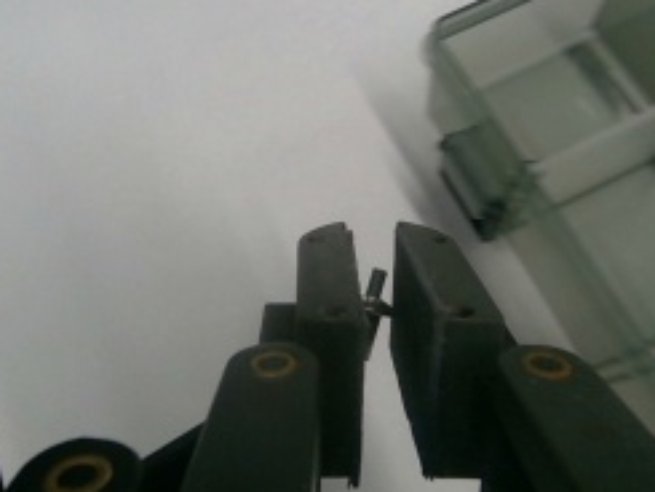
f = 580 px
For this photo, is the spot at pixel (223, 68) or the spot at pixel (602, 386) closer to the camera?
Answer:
spot at pixel (602, 386)
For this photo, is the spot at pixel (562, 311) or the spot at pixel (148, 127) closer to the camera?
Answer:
spot at pixel (562, 311)
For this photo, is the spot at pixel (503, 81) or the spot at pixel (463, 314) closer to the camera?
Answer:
spot at pixel (463, 314)
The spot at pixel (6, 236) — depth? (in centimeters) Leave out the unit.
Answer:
19.2
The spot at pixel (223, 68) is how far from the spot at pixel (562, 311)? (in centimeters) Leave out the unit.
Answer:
13.8
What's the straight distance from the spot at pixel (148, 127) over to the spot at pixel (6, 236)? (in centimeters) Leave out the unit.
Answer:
6.0
